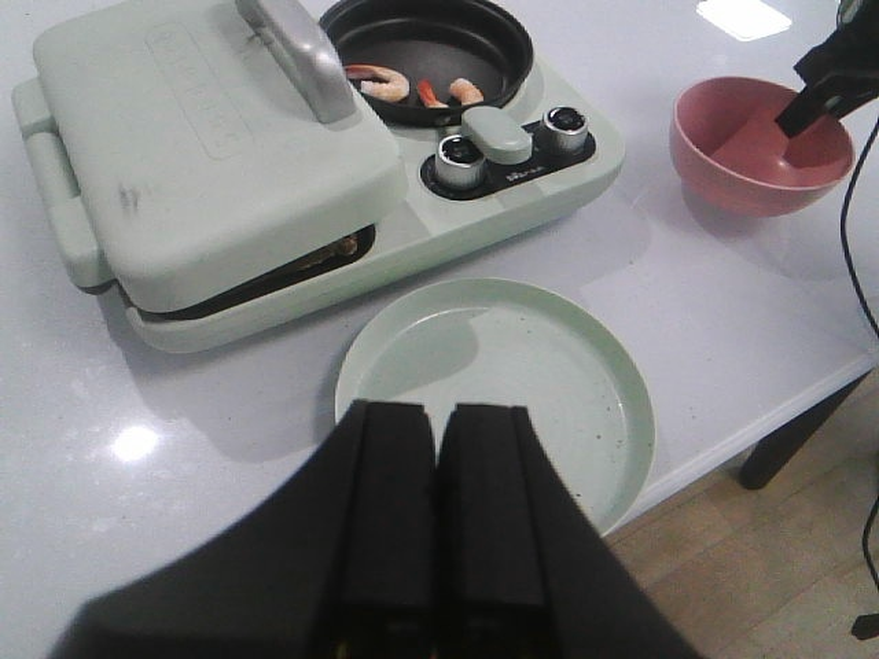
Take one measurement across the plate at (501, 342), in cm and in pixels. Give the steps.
Actual size ≈ 18.3 cm
Opposite edges: (369, 322), (654, 446)
Apparent size = √((654 − 369)² + (446 − 322)²) = 311 px
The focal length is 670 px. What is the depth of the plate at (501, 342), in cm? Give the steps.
Depth = focal length × actual size ÷ apparent size = 670 × 18.3 ÷ 311 = 39.4 cm
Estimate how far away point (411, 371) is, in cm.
41.8
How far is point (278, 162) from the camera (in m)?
0.367
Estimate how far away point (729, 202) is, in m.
0.501
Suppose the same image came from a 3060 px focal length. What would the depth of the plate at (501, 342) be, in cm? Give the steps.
Depth = focal length × actual size ÷ apparent size = 3060 × 18.3 ÷ 311 = 180.1 cm
